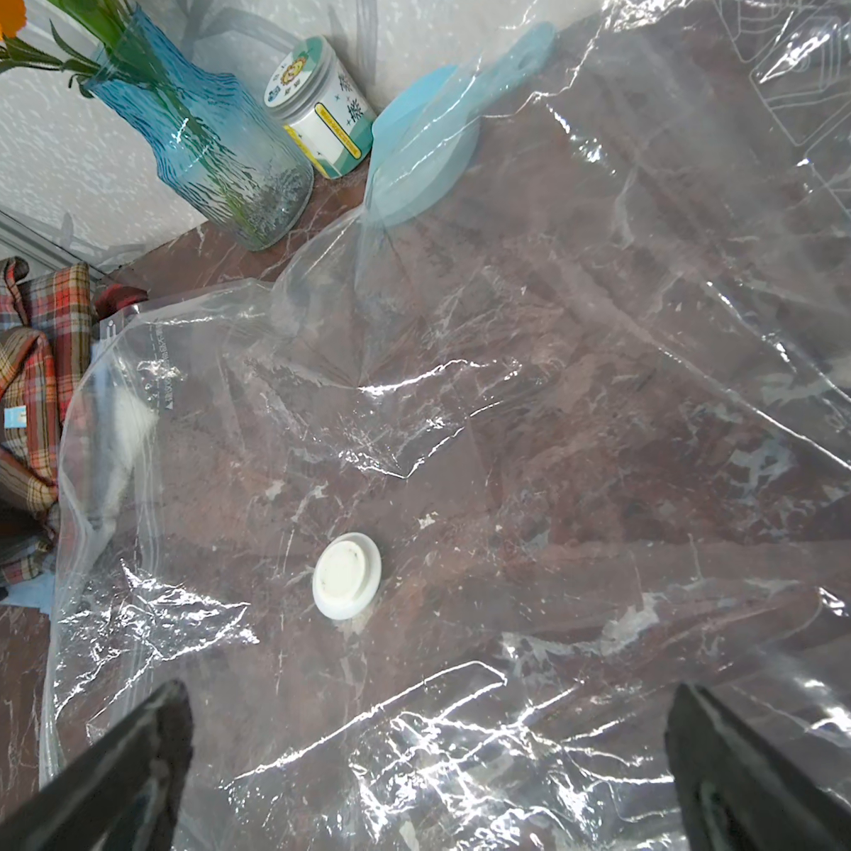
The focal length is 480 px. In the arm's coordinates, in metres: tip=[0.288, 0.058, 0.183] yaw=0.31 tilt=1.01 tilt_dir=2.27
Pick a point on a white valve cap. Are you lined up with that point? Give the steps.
White valve cap: at (349, 562)
Where the gripper would land if lowered vertically: (620, 681)
Gap right in the picture ≈ -0.166 m
Gap up in the picture ≈ 0.066 m
Picture right, in the arm's axes = (cos(yaw), sin(yaw)) = (cos(0.31), sin(0.31)) = (0.952, 0.305)
Picture up, in the arm's axes = (-sin(yaw), cos(yaw)) = (-0.305, 0.952)
Move = gap right · picture right + gap up · picture up = -0.166 · (0.952, 0.305) + 0.066 · (-0.305, 0.952) = (-0.178, 0.012) m
Goal = tip + move = (0.288, 0.058) + (-0.178, 0.012) = (0.110, 0.070) m
Distance to move = √((-0.178)² + 0.012²) = 0.178 m
Lined up (within 0.02 m)? 0.178 ≥ 0.02, so no
